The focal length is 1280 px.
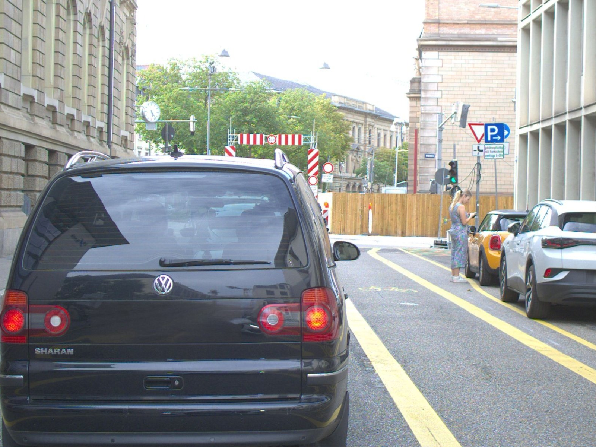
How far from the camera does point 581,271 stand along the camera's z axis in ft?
53.9

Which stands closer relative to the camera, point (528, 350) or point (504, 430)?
point (504, 430)

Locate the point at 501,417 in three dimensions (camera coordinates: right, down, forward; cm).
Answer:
(145, 138, 915)

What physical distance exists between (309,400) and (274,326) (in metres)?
0.38

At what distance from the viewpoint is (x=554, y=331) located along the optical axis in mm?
15787

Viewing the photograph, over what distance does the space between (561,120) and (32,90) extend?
1687cm

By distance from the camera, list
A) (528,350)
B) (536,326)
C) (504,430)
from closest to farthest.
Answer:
(504,430), (528,350), (536,326)

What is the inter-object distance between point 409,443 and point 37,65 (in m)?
26.6

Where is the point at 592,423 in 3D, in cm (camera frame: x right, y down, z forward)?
(208, 140, 904)

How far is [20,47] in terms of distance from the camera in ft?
97.0

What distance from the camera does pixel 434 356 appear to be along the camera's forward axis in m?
12.6

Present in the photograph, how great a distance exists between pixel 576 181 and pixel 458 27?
26.9 m

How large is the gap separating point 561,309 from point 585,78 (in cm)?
2125

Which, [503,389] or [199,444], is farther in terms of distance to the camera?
[503,389]

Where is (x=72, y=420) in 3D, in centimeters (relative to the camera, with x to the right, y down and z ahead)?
(-105, 91, 593)

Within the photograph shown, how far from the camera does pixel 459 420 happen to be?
8.96 meters

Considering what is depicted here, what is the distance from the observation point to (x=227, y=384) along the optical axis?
5.84m

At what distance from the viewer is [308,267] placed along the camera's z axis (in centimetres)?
587

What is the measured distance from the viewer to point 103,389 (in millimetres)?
5843

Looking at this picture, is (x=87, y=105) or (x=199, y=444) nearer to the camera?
(x=199, y=444)

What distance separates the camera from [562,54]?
134 feet

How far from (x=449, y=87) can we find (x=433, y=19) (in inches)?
138

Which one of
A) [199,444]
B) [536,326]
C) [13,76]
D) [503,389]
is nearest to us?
[199,444]
